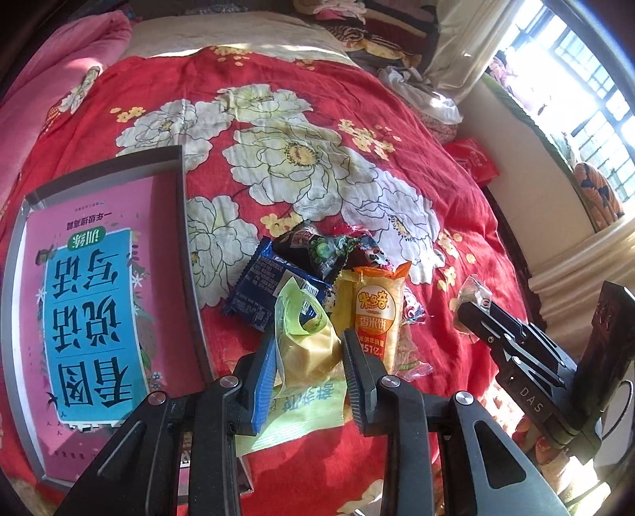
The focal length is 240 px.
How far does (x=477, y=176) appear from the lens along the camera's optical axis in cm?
111.3

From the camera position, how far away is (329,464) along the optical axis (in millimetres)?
156

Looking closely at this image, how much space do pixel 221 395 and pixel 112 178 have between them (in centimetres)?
25.3

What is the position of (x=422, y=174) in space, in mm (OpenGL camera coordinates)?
(161, 143, -313)

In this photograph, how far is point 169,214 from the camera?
19.4 cm

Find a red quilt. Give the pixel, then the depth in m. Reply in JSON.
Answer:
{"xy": [318, 99], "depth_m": 0.344}

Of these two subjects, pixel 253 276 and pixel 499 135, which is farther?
pixel 499 135

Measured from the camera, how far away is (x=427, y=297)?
9.73 inches

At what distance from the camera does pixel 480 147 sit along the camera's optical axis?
3.679 feet

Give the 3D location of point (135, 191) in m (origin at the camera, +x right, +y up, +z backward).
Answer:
(-0.179, 0.081, -0.190)

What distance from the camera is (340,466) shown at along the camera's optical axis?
0.157 m

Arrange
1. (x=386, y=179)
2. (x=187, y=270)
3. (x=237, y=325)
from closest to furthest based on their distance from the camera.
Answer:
1. (x=187, y=270)
2. (x=237, y=325)
3. (x=386, y=179)

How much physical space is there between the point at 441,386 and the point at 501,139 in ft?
5.272

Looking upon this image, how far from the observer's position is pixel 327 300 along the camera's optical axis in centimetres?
18.7

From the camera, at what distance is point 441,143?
45.67 inches

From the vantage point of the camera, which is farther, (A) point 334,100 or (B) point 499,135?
(B) point 499,135

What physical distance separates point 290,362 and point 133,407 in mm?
141

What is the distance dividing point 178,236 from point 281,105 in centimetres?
25.8
